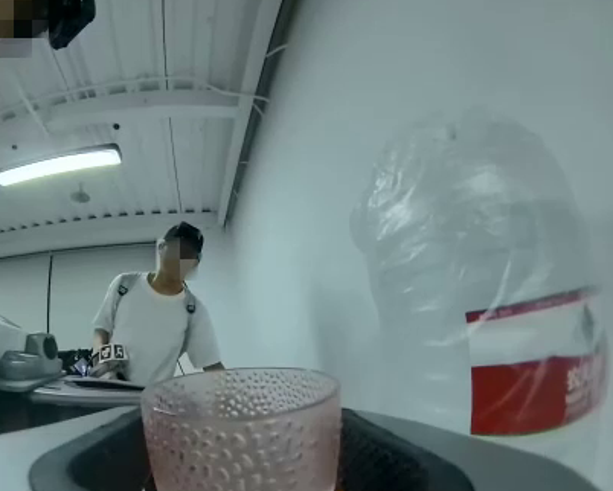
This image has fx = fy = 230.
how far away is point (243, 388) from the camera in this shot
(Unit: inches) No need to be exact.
3 in
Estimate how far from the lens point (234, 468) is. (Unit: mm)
40 mm
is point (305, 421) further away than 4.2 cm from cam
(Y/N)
Y
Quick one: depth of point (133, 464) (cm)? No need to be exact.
4 cm
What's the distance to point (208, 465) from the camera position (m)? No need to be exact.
0.04 m
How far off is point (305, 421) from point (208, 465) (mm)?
30 mm
